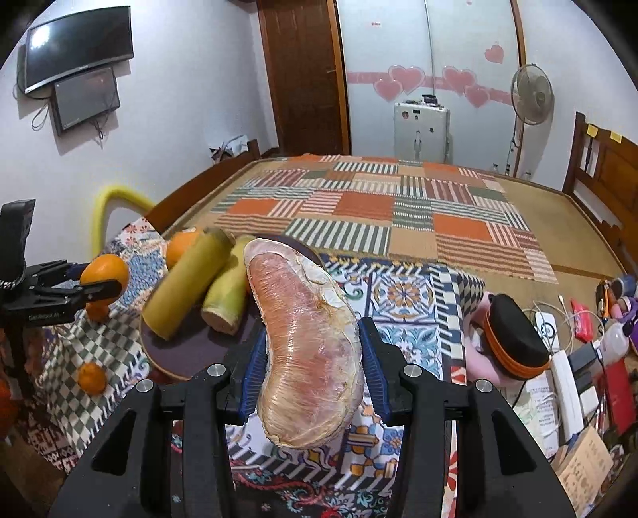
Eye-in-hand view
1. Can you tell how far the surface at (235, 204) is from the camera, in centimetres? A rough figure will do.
88 centimetres.
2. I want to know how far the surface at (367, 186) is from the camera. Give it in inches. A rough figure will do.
34 inches.
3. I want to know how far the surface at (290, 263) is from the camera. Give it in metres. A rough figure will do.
0.12 metres.
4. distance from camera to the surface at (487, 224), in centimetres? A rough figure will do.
61 centimetres.
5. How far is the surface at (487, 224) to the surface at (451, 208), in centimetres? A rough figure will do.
13 centimetres.
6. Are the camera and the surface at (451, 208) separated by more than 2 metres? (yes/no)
No.
